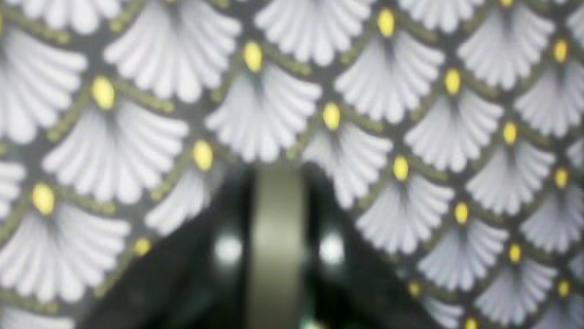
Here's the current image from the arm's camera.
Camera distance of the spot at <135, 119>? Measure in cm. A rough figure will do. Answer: 14
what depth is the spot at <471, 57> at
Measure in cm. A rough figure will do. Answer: 18
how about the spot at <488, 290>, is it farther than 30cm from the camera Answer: No
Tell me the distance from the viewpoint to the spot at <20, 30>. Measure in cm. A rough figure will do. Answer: 13
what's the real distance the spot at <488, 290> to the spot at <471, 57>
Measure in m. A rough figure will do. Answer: 0.07
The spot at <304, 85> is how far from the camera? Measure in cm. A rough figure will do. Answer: 16
